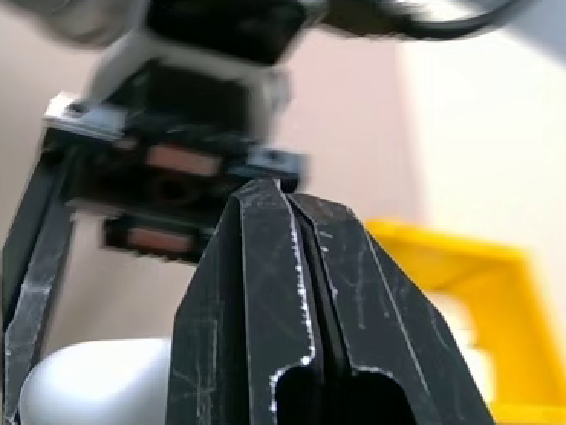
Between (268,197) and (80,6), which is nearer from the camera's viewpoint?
(268,197)

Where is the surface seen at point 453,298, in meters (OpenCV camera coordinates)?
(0.123, 0.062, 0.453)

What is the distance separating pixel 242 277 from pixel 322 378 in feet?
0.048

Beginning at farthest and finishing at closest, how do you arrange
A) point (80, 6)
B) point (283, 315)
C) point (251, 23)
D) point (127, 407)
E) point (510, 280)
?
1. point (510, 280)
2. point (80, 6)
3. point (251, 23)
4. point (127, 407)
5. point (283, 315)

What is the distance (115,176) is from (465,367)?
0.427 ft

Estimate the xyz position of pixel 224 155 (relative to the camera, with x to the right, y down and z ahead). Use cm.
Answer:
(-1.7, -1.6, 16.8)

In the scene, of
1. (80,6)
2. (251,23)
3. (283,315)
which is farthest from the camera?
(80,6)

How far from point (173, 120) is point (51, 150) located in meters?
0.035

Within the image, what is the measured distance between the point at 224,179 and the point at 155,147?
2.3 centimetres

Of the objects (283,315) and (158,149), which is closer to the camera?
(283,315)

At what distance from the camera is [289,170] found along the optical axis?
0.180 meters

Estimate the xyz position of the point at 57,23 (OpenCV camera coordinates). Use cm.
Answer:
(-10.0, -8.4, 25.8)

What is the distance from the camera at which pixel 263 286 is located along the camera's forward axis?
0.216 ft

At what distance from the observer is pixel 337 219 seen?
79mm

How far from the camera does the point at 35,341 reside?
14.1 centimetres

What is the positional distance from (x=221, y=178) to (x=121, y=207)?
32 mm

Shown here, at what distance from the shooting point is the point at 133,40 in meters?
0.171

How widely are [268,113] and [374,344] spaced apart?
130 millimetres

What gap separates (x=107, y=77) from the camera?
0.613 feet

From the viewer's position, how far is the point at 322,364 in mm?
61

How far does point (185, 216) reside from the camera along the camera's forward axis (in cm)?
18.4

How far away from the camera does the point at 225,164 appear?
17.0cm

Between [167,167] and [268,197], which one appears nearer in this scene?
[268,197]
